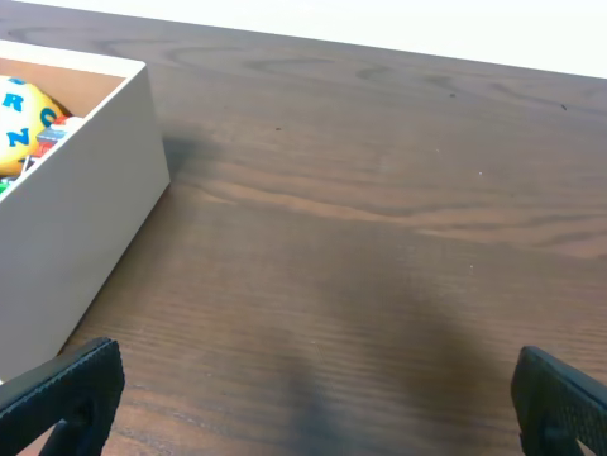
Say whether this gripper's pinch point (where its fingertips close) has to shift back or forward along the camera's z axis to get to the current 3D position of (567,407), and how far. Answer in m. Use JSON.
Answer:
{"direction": "back", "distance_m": 0.020}

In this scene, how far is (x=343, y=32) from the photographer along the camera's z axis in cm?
55.9

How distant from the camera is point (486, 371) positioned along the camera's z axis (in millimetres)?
243

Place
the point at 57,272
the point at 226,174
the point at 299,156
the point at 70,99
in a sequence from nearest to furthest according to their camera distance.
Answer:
the point at 57,272 → the point at 70,99 → the point at 226,174 → the point at 299,156

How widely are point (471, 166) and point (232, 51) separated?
1.092ft

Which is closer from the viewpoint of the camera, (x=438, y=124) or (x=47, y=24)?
(x=438, y=124)

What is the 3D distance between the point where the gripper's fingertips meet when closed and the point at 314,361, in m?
0.154

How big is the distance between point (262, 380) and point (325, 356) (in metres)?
0.040

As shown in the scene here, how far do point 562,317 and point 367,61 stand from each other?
389 mm

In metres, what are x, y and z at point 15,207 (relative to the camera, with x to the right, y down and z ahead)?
(-0.127, -0.009, 0.182)

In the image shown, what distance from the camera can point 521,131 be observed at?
17.13 inches

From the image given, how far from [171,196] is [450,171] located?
249mm

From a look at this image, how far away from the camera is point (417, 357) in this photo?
24.7 centimetres

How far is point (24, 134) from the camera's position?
0.264 meters

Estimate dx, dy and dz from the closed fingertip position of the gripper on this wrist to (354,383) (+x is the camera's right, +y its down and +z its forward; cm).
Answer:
(2.8, 5.4, 13.9)

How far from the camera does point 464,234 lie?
0.321 m

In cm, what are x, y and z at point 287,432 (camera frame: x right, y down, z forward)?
(-0.8, 10.7, 21.4)

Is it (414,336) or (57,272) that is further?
(414,336)

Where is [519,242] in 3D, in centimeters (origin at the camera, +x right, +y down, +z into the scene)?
(17.0, 1.1, 31.8)

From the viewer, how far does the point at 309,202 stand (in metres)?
0.338

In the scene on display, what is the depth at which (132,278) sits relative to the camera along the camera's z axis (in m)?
0.276

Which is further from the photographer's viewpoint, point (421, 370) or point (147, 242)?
point (147, 242)

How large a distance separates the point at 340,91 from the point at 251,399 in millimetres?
357

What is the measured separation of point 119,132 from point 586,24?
0.570 metres

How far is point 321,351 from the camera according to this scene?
247 millimetres

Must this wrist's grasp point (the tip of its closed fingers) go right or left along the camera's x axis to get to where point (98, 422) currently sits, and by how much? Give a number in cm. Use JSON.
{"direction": "left", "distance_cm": 4.5}

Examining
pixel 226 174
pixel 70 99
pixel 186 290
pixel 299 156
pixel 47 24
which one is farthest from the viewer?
pixel 47 24
